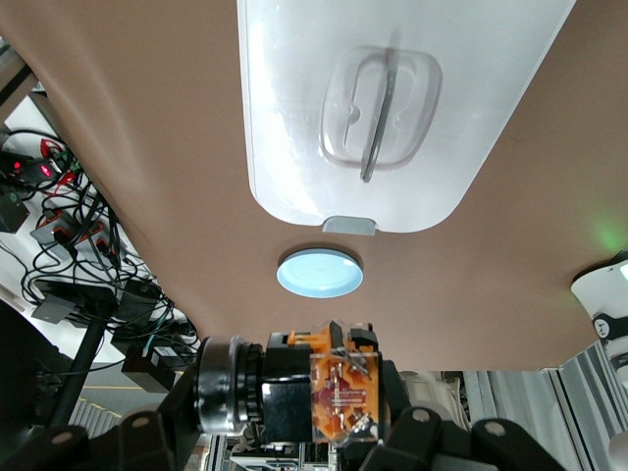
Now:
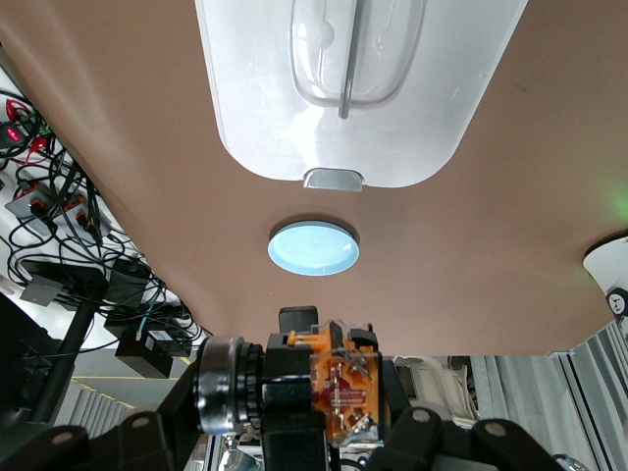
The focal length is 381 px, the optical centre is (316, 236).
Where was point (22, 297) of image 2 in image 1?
[33, 315]
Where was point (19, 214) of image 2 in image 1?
[41, 240]
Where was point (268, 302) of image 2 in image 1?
[272, 321]
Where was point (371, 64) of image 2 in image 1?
[390, 136]
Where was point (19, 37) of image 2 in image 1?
[63, 90]
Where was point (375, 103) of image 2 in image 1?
[391, 166]
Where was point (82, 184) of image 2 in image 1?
[104, 213]
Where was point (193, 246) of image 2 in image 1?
[205, 270]
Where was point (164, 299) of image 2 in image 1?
[171, 317]
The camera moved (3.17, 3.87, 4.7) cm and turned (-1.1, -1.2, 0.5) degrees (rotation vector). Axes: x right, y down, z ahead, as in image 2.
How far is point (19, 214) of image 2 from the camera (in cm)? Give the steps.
In image 1: (41, 240)
Lens distortion: small
Corrected for the turn = (41, 240) rotated by (1.1, 1.2, -0.5) degrees = (53, 235)
Parallax in x = 53 - 19 = 34 px
Pixels from centre = 53 - 316 = -263 px
Depth = (focal length · move right - pixels from centre · move ahead) / parallax = (381 · 3.17 - (-263) · 4.7) / 34 = (1207.77 - (-1236.1)) / 34 = 2443.87 / 34 = 71.9 cm
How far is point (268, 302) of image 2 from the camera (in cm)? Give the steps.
In image 1: (272, 321)
Lens distortion: small
Corrected for the turn = (272, 321) rotated by (1.1, 1.2, -0.5) degrees = (281, 314)
Parallax in x = 281 - 268 = 13 px
Pixels from centre = 281 - 316 = -35 px
Depth = (focal length · move right - pixels from centre · move ahead) / parallax = (381 · 3.17 - (-35) · 4.7) / 13 = (1207.77 - (-164.5)) / 13 = 1372.27 / 13 = 105.6 cm
